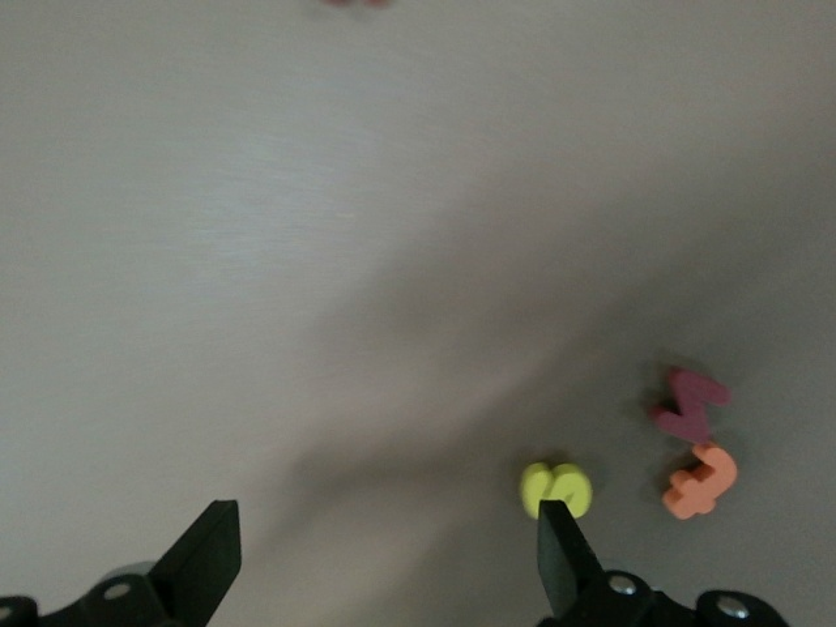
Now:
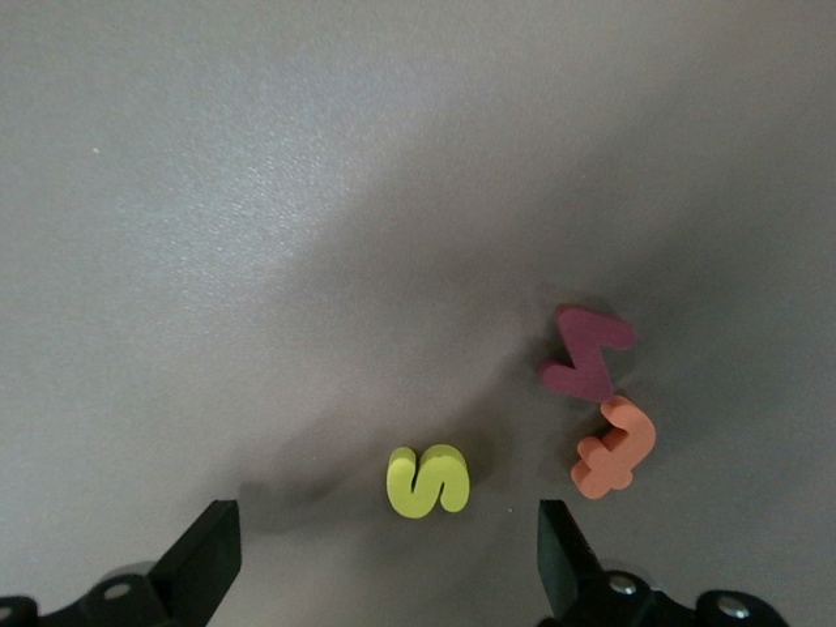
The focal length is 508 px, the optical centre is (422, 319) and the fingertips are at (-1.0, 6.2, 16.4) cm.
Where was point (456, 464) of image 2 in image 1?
[582, 480]
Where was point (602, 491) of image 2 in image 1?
[689, 514]
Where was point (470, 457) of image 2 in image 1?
[590, 476]
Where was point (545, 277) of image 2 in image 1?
[663, 345]
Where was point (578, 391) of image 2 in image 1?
[680, 433]
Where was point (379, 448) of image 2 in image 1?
[517, 461]
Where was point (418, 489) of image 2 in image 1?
[552, 496]
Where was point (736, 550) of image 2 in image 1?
[790, 569]
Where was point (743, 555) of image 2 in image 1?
[796, 573]
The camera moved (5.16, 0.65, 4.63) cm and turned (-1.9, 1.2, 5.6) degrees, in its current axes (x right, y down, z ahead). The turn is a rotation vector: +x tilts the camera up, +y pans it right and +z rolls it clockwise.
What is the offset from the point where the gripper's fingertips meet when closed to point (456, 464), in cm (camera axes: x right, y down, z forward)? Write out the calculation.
Match in image 1: (582, 480)
Lens distortion: small
Corrected for the turn = (582, 480) rotated by (1.9, -1.2, -5.6) degrees = (583, 445)
Disparity in x = 583 - 456 = 127 px
Pixels from centre = 583 - 422 = 161 px
Depth = (focal length * move right - pixels from centre * move ahead) / disparity = (508 * 5.16 - 161 * 4.63) / 127 = (2621.28 - 745.43) / 127 = 1875.85 / 127 = 14.8 cm
Right of the camera = (x - centre x) * depth / focal length = (456 - 422) * 14.8 / 508 = 1.0 cm
Down from the camera = (y - centre y) * depth / focal length = (464 - 319) * 14.8 / 508 = 4.2 cm
From the fingertips = (right, down, depth) - fingertips = (1.0, 4.2, 14.8) - (-1.0, 6.2, 16.4) = (2.0, -2.0, -1.6) cm
Is that point where the fingertips would close? no
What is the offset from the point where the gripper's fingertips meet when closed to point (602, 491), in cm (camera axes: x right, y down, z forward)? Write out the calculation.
Match in image 1: (689, 514)
Lens distortion: small
Corrected for the turn = (689, 514) rotated by (1.9, -1.2, -5.6) degrees = (689, 467)
Disparity in x = 689 - 602 = 87 px
Pixels from centre = 689 - 422 = 267 px
Depth = (focal length * move right - pixels from centre * move ahead) / disparity = (508 * 5.16 - 267 * 4.63) / 87 = (2621.28 - 1236.21) / 87 = 1385.07 / 87 = 15.9 cm
Right of the camera = (x - centre x) * depth / focal length = (602 - 422) * 15.9 / 508 = 5.6 cm
Down from the camera = (y - centre y) * depth / focal length = (491 - 319) * 15.9 / 508 = 5.4 cm
From the fingertips = (right, down, depth) - fingertips = (5.6, 5.4, 15.9) - (-1.0, 6.2, 16.4) = (6.6, -0.8, -0.5) cm
Is that point where the fingertips would close? no
